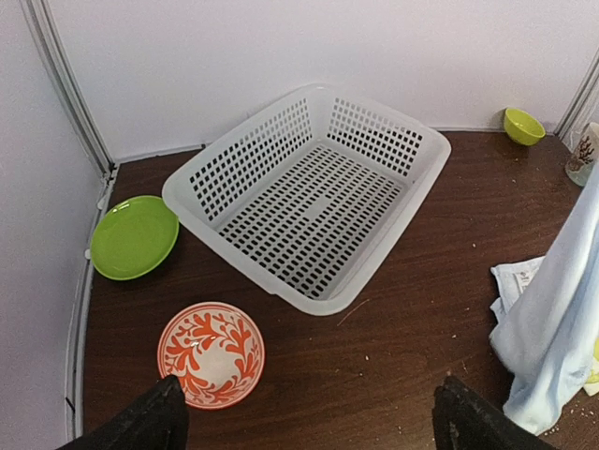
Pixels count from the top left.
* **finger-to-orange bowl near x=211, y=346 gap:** 28.0 cm.
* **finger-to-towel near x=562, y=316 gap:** 27.9 cm.
